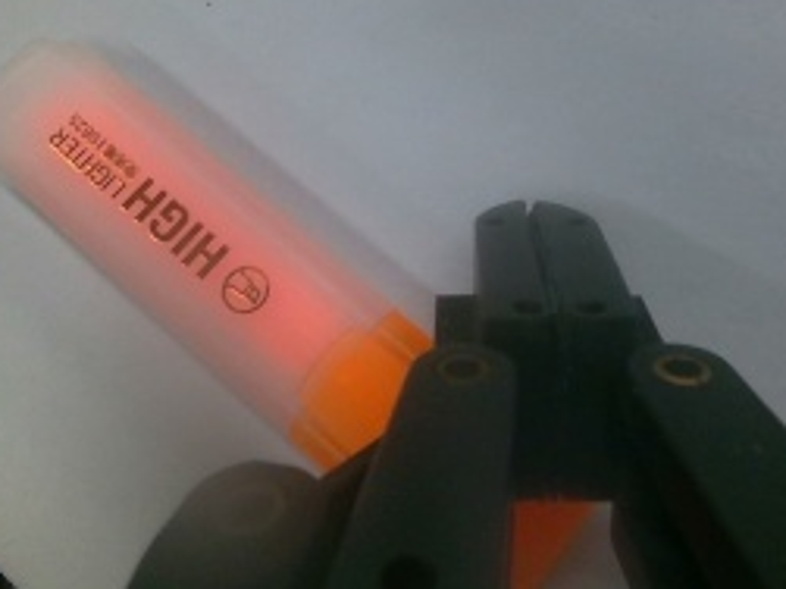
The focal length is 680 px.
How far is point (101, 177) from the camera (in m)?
0.11
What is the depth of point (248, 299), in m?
0.10
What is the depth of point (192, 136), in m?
0.12
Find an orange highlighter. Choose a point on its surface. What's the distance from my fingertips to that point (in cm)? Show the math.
Where the fingertips would meet: pixel (522, 255), depth ~ 11.2 cm
Orange highlighter: pixel (311, 346), depth ~ 10.0 cm
Ahead = object depth - fingertip depth = 10.0 - 11.2 = -1.2 cm
Right of the fingertips ~ -3.2 cm
Down from the fingertips ~ 1.3 cm
Straight-line distance = sqrt(ahead**2 + right**2 + down**2) = sqrt((-1.2)**2 + (-3.2)**2 + 1.3**2) = 3.7 cm
